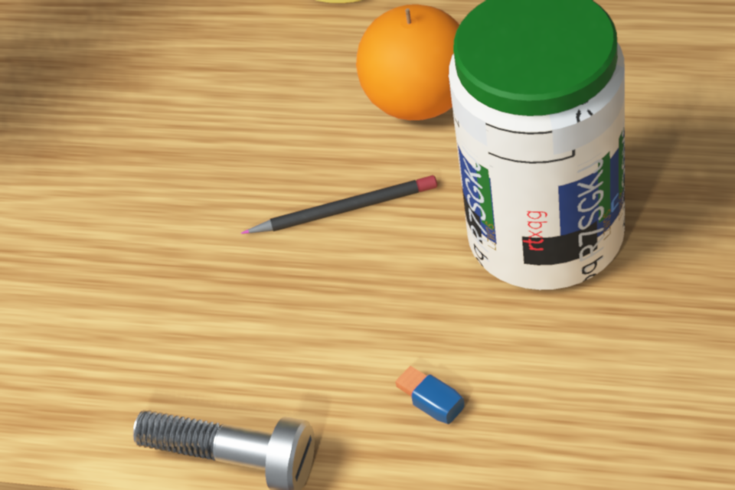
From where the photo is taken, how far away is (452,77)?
0.816 m

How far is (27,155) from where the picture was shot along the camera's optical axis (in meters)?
1.009

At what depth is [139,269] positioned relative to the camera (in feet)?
3.077

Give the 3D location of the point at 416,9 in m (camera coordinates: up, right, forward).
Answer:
(0.140, 0.029, 0.956)

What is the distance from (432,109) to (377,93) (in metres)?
0.034

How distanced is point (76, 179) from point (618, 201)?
1.111 feet

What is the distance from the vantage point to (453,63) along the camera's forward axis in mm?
821

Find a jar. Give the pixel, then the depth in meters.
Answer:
(540,138), 0.792 meters

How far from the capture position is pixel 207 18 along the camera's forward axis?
1.069 m

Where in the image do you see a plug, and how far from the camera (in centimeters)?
(431,395), 84.1 centimeters

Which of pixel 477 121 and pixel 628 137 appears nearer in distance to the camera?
pixel 477 121

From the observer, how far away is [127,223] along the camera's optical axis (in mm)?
962

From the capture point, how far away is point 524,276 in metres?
0.880

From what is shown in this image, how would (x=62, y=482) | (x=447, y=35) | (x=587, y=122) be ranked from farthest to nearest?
(x=447, y=35) → (x=62, y=482) → (x=587, y=122)

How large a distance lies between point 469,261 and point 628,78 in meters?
0.169

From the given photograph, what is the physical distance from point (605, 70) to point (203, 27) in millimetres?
364

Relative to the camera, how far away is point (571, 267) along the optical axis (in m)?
0.873

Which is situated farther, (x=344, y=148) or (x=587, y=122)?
(x=344, y=148)

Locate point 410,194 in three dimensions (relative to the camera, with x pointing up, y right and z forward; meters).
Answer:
(0.030, 0.025, 0.947)
